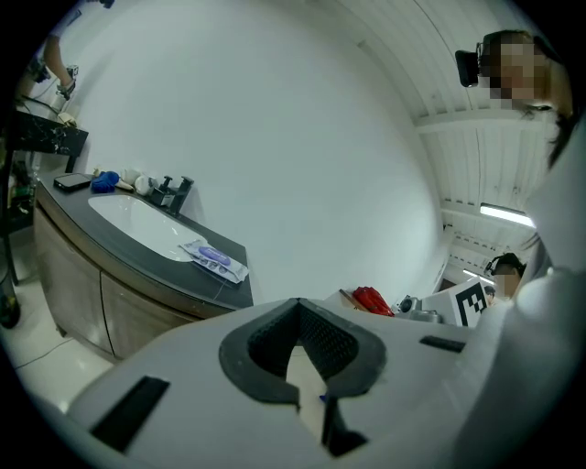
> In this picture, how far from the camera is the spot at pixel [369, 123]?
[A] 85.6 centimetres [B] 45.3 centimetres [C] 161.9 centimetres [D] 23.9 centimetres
A
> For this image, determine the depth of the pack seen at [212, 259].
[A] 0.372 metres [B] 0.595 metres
A
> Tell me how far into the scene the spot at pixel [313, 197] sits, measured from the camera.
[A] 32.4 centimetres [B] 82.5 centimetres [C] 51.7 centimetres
B
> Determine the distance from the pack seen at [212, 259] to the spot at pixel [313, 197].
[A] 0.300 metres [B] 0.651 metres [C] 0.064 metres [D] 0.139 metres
B
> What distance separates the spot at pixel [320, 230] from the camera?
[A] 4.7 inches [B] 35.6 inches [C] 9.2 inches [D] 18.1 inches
B
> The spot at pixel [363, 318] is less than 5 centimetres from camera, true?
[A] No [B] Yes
A
